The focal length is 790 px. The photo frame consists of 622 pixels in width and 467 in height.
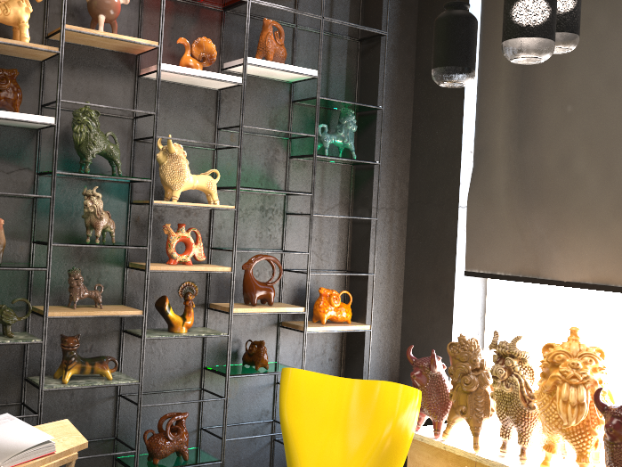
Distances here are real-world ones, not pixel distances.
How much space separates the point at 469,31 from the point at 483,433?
251 centimetres

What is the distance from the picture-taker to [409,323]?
4996mm

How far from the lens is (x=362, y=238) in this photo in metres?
4.94

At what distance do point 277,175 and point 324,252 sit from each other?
0.59 meters

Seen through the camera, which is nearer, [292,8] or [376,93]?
[292,8]

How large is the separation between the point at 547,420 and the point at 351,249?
6.38ft

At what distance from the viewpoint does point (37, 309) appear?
3.74 meters

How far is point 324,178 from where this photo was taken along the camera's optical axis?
4878 millimetres

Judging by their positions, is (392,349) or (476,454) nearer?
(476,454)

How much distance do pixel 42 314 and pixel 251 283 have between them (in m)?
1.17

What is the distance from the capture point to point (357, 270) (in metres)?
4.97

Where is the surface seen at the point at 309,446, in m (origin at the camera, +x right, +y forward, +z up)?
(-0.01, 3.47, -0.93)

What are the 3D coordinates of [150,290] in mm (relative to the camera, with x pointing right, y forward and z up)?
(-862, 4214, -308)

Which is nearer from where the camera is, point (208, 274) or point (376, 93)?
point (208, 274)

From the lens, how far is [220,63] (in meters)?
4.40

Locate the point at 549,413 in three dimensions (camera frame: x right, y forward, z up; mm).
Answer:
(992, 3338, -750)

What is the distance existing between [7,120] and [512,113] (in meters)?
2.67

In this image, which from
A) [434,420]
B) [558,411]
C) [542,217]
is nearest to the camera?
[558,411]

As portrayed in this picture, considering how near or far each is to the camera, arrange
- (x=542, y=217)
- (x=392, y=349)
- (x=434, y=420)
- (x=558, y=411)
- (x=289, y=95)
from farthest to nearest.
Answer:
1. (x=392, y=349)
2. (x=289, y=95)
3. (x=542, y=217)
4. (x=434, y=420)
5. (x=558, y=411)

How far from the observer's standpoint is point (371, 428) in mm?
3377

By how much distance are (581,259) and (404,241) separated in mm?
1290

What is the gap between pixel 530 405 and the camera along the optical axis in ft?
11.5

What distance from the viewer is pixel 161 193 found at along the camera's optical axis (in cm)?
423
